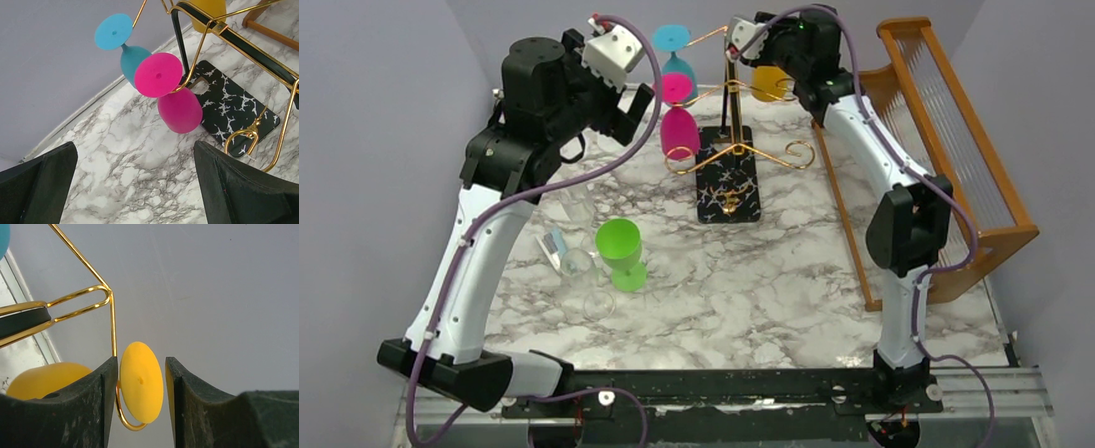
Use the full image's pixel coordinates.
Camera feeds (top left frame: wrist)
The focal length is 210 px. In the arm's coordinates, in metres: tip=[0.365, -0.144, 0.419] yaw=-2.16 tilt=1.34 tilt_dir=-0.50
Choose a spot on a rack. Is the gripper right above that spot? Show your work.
Rack: at (254, 50)
Going straight down, the gripper lands at: (196, 198)
Gap right in the image ≈ 0.123 m
Gap up in the image ≈ 0.156 m
Image right, in the arm's axes = (cos(yaw), sin(yaw)) = (cos(-2.16), sin(-2.16)) = (-0.556, -0.831)
Image up, in the arm's axes = (-sin(yaw), cos(yaw)) = (0.831, -0.556)
Move = gap right · image right + gap up · image up = 0.123 · (-0.556, -0.831) + 0.156 · (0.831, -0.556) = (0.061, -0.189) m
Target = tip + move = (0.365, -0.144) + (0.061, -0.189) = (0.426, -0.333) m
Length of the move = √(0.061² + (-0.189)²) = 0.199 m
Lined up (within 0.02 m)? 0.199 ≥ 0.02, so no
